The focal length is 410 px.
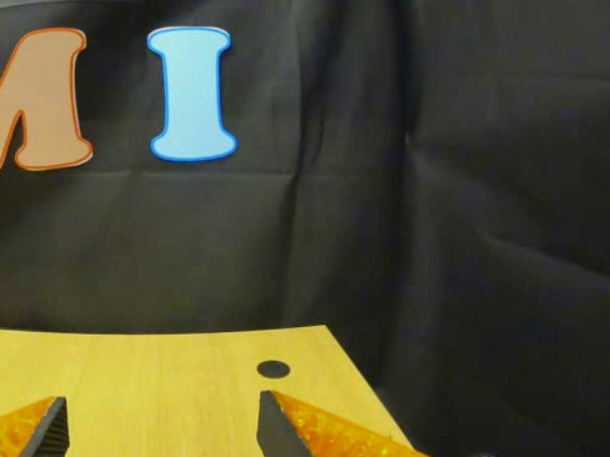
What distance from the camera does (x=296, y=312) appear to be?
2.946 feet

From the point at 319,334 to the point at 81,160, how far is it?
0.58 metres

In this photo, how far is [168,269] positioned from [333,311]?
0.40 m

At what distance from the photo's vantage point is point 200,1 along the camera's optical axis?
690 mm

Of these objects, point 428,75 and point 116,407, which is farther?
point 428,75

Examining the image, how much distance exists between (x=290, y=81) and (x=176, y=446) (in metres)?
0.75

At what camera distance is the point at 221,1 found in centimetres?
70.9

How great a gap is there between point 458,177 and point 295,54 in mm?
430

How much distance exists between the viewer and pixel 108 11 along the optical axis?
1.997 feet

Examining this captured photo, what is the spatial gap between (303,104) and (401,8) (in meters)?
0.41

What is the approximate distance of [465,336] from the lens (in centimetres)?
81.1

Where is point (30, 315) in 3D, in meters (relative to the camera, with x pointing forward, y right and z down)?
(0.664, -0.531, 0.196)

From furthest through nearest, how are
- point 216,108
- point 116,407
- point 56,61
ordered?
1. point 216,108
2. point 56,61
3. point 116,407

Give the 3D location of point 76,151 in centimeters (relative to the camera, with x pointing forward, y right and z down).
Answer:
(64.3, -39.5, -16.6)

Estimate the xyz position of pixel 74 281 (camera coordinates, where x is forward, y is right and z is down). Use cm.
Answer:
(68.9, -43.4, 11.4)

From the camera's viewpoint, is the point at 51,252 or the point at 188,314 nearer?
the point at 51,252

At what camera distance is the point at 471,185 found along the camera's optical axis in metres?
0.80

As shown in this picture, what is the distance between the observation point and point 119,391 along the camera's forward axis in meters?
0.50

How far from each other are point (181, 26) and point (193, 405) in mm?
740

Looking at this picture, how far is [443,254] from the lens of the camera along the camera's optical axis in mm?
865

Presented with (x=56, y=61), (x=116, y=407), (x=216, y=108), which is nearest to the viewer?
(x=116, y=407)

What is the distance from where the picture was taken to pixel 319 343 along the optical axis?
73.7cm

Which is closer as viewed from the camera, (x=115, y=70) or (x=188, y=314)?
(x=115, y=70)
